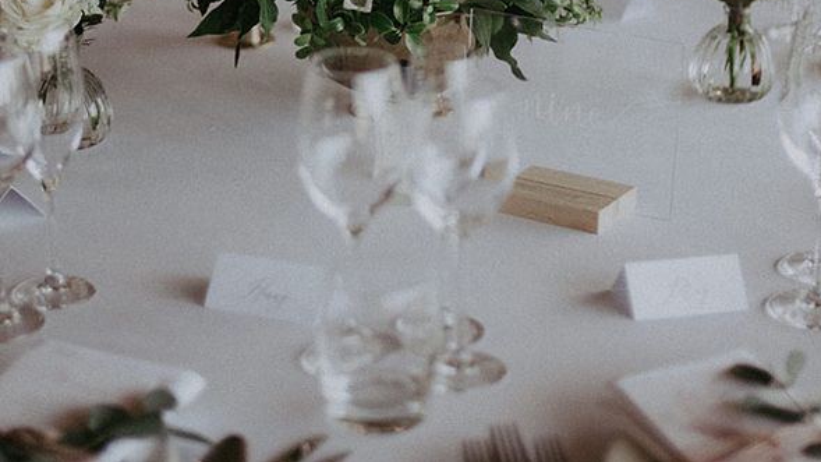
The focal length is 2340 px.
the place card at pixel x=682, y=286 camera distance ... 1.6 m
sensor-to-wine glass at pixel x=463, y=198 distance ... 1.5 m
dist the place card at pixel x=682, y=286 to the wine glass at pixel x=463, y=198 ... 0.2 m
further back: the point at x=218, y=91 or the point at x=534, y=270 ... the point at x=218, y=91
sensor-to-wooden block distance ... 1.7 m
farther from lens, the point at x=572, y=55 or the point at x=421, y=150 ... the point at x=572, y=55
distance between the point at x=218, y=91 and the point at x=534, y=270 ... 0.4 m
